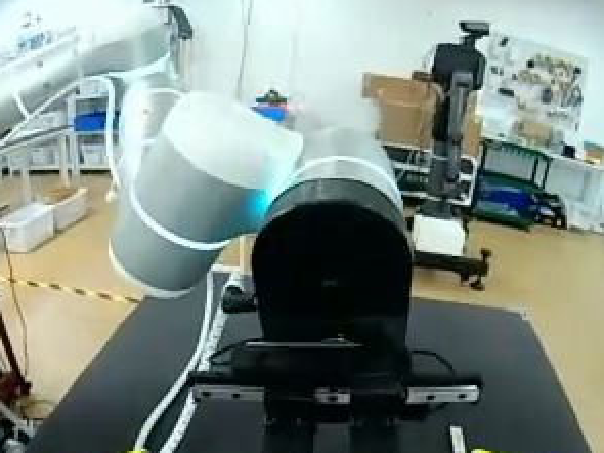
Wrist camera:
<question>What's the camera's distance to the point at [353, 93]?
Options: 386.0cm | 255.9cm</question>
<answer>386.0cm</answer>
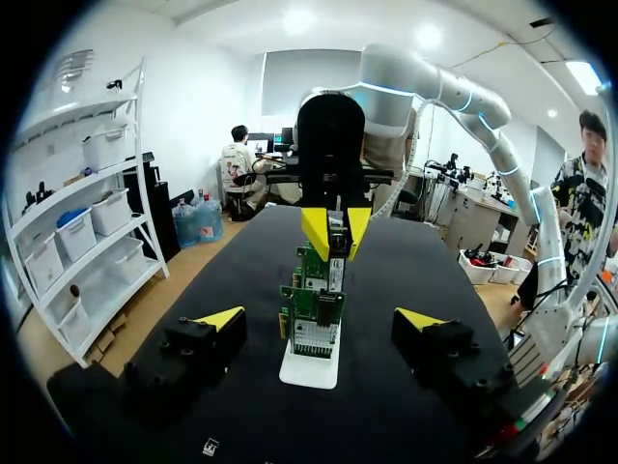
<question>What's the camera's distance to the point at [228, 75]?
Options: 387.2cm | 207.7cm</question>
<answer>207.7cm</answer>
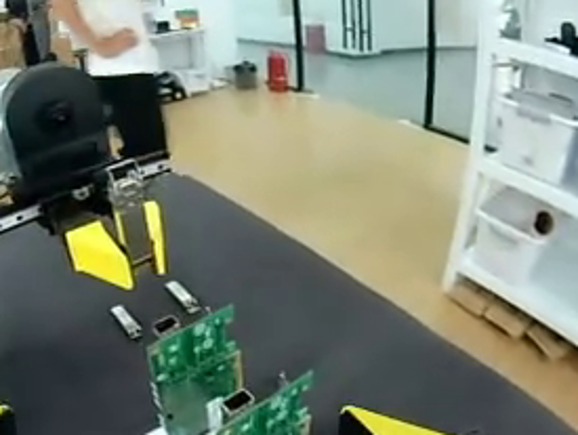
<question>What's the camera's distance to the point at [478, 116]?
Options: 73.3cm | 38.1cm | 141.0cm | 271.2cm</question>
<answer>141.0cm</answer>
